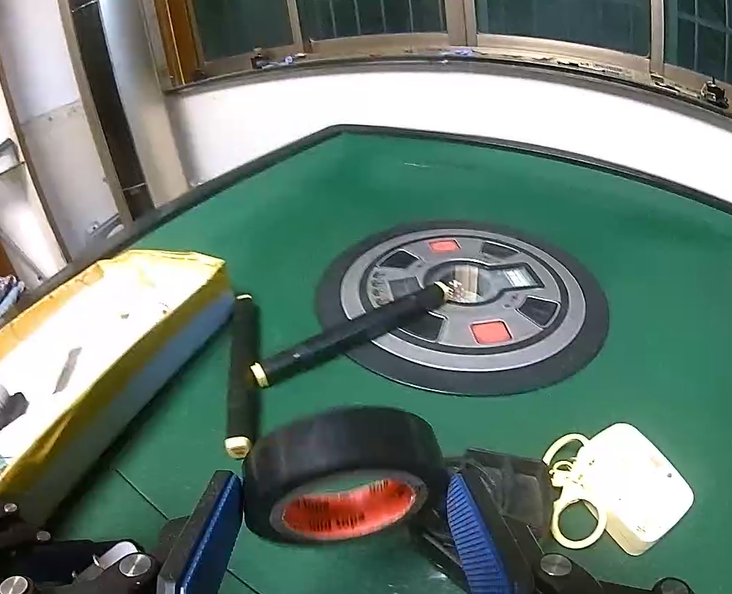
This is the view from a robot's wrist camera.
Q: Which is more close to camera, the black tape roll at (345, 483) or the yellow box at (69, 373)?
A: black tape roll
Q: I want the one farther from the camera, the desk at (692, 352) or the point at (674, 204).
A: point at (674, 204)
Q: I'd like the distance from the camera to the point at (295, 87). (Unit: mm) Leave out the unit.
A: 1520
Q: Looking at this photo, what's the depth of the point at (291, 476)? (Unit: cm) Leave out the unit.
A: 9.8
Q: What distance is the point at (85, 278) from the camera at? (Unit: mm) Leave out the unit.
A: 366
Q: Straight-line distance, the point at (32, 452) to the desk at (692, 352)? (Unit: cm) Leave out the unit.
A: 42.5
